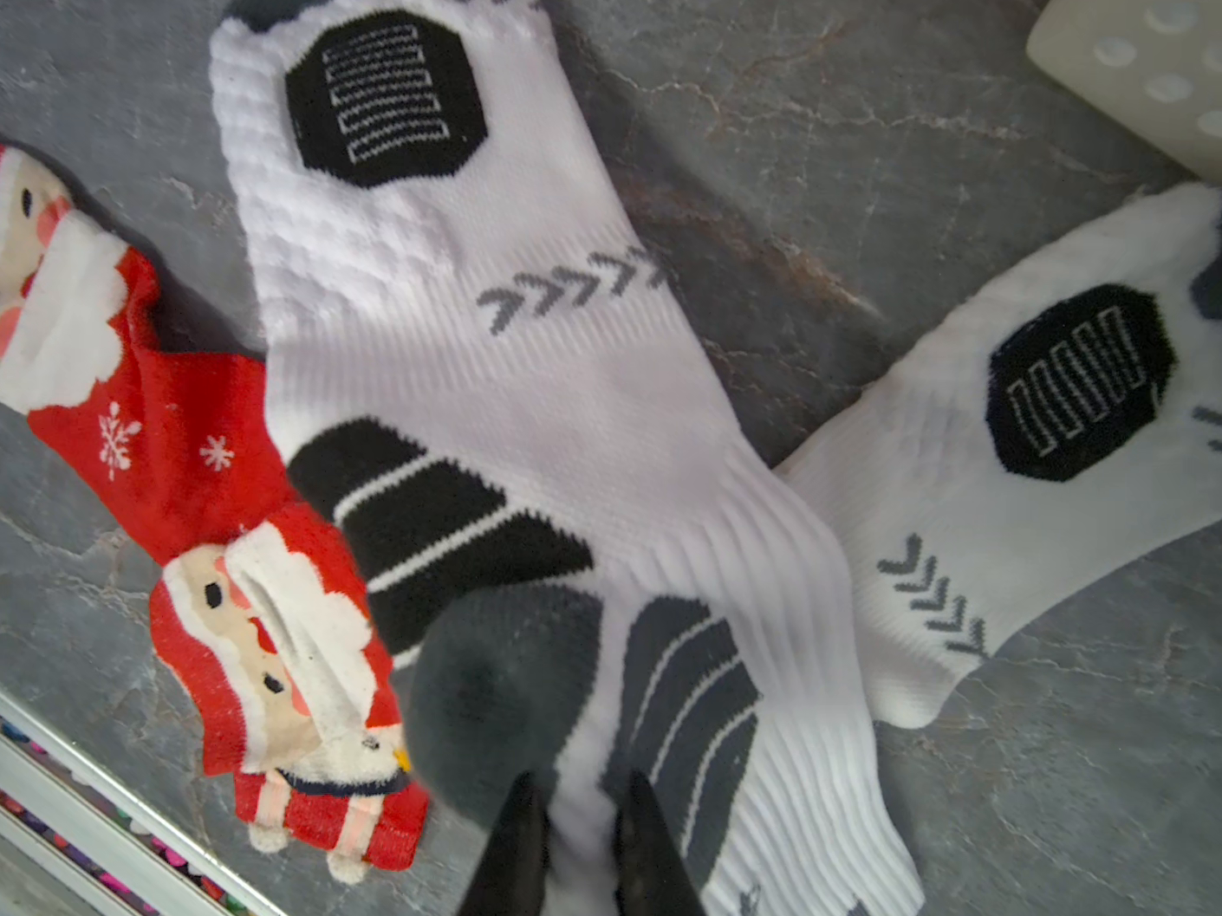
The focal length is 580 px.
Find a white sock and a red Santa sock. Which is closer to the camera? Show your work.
White sock: at (1168, 373), depth ≈ 15.6 cm
Red Santa sock: at (29, 293), depth ≈ 19.2 cm
Depths: 15.6 < 19.2
Closer: white sock
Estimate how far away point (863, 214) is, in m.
0.168
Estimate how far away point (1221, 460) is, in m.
0.154
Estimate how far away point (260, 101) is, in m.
0.137
